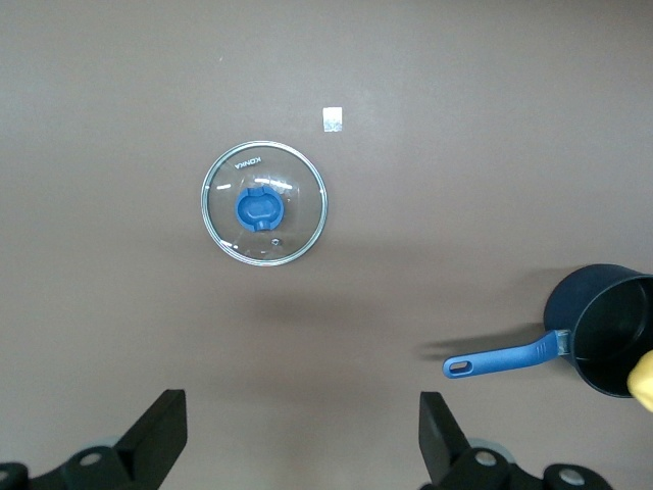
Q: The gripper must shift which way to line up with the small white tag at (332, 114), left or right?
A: right
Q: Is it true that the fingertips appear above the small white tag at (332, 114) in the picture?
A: no
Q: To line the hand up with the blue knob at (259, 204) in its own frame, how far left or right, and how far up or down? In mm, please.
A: 78 mm to the left, 89 mm up
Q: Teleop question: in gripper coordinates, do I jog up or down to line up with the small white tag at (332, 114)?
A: up
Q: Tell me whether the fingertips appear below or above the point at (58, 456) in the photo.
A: above
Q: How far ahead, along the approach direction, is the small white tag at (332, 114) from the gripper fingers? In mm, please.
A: 379 mm
